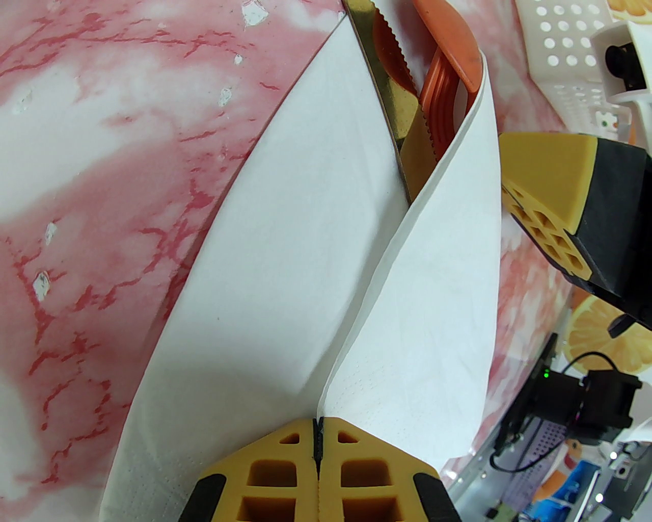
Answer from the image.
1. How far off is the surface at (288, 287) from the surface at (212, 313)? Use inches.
~0.7 in.
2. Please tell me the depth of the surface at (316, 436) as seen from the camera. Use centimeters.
~7.8 cm.
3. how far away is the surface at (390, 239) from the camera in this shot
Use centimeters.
~9.8 cm.
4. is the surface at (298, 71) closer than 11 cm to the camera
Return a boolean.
True
